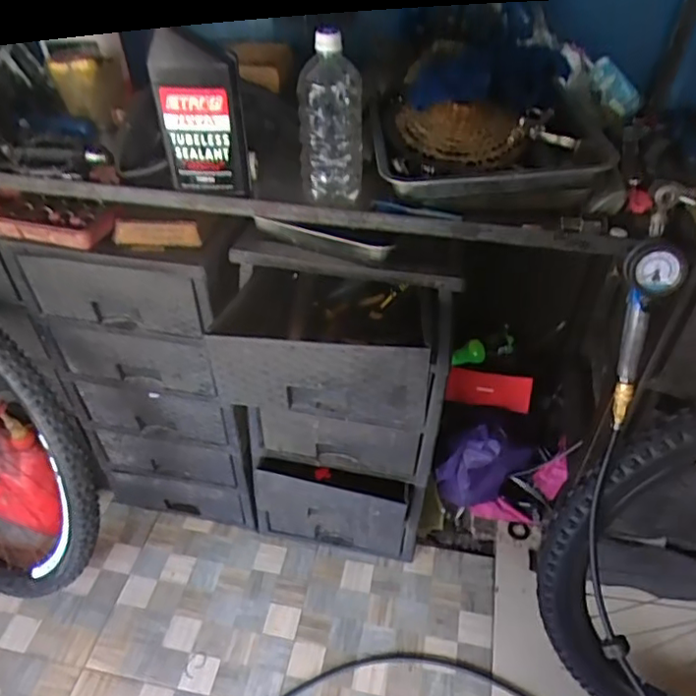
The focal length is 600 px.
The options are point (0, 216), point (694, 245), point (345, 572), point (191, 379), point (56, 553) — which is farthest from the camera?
point (345, 572)

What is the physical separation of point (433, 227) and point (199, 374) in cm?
52.2

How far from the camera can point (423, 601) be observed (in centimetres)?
127.4

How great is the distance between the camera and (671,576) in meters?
1.17

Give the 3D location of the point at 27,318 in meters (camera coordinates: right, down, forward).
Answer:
(-0.592, -0.055, 1.101)

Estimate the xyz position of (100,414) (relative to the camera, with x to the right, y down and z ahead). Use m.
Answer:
(-0.508, 0.136, 1.225)

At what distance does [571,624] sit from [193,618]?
75.5cm

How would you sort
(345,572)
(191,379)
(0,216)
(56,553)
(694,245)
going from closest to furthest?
(694,245)
(0,216)
(191,379)
(56,553)
(345,572)

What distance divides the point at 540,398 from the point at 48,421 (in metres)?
1.05

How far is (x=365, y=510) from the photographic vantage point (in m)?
1.17

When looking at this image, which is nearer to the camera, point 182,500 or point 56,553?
point 56,553

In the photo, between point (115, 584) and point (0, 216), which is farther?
point (115, 584)

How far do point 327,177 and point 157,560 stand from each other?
969mm

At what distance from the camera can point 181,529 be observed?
1400 mm

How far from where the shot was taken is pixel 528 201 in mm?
753

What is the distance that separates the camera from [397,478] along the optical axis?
117.3 centimetres

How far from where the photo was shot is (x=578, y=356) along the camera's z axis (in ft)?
4.62

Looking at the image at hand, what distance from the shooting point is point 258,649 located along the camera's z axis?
122.0 cm

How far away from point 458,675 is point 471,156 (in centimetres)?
97.3

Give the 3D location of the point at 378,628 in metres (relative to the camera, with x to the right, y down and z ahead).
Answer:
(0.064, 0.584, 1.241)

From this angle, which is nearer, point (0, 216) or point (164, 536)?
point (0, 216)

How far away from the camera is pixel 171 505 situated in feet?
4.64

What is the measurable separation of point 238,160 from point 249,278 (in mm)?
193
